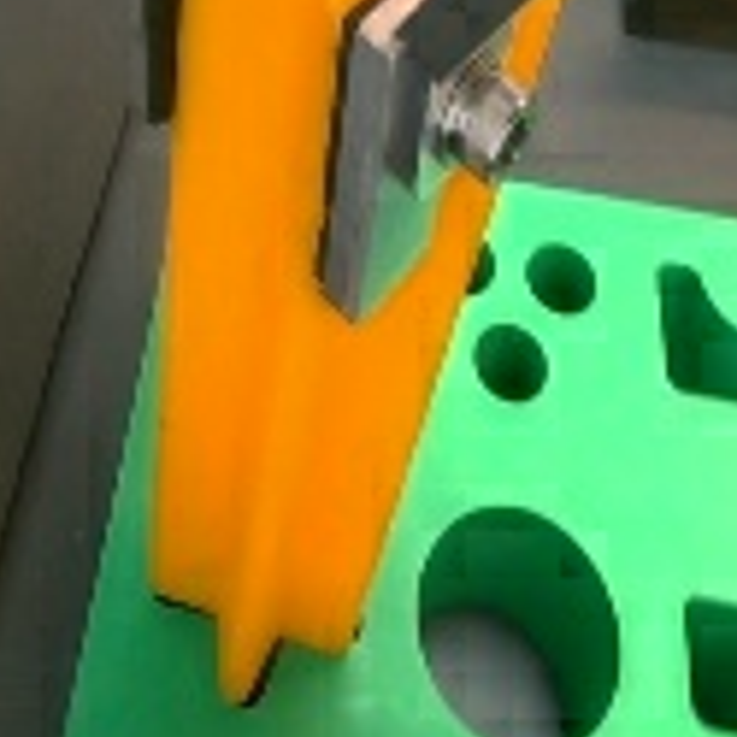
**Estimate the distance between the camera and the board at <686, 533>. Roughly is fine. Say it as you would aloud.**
Two hundred seventy-two millimetres.

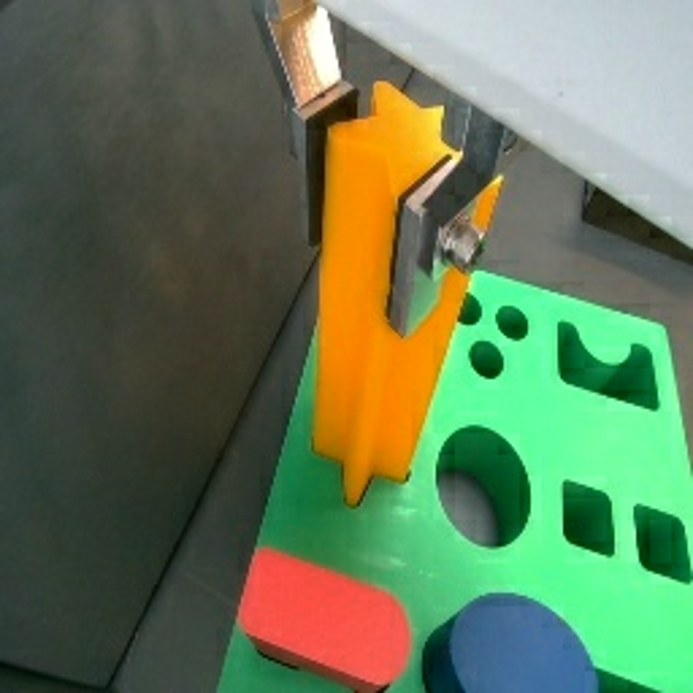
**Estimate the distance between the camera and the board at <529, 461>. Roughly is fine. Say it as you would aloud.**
Two hundred thirty-eight millimetres.

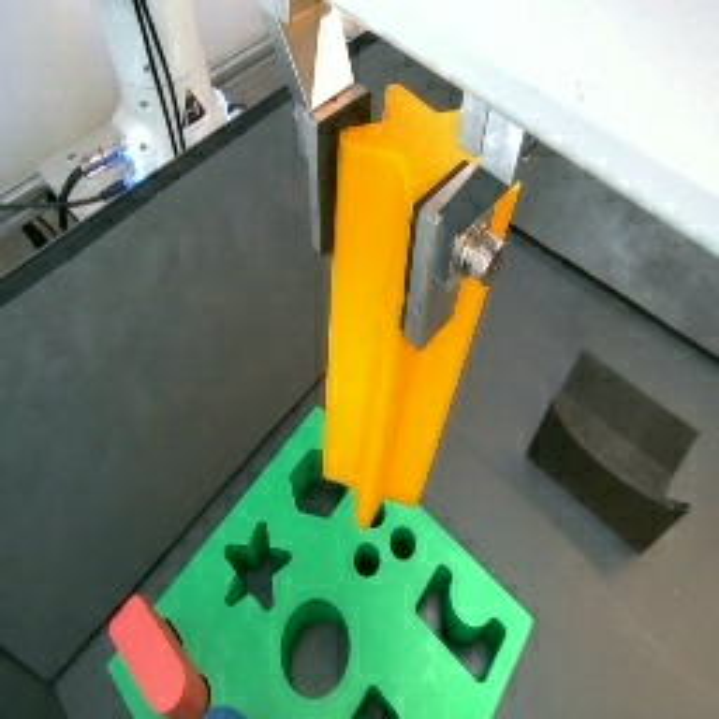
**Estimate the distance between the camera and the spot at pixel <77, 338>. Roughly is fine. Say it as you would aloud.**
Three hundred seventy-one millimetres.

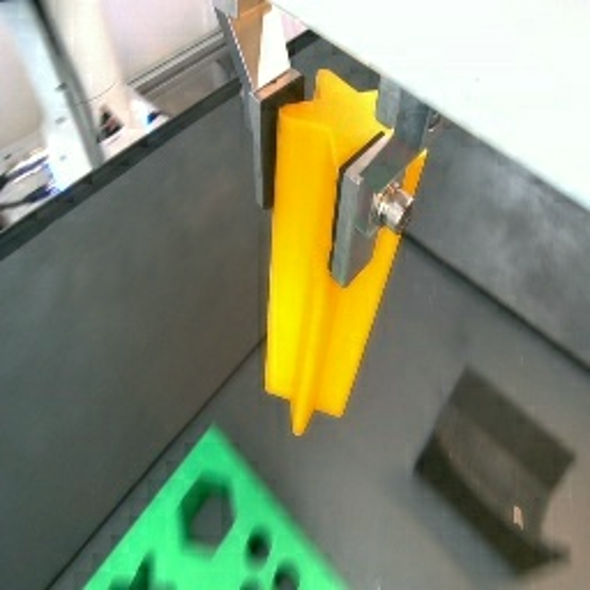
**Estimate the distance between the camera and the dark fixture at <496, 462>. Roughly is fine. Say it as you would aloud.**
Three hundred eighty-eight millimetres.

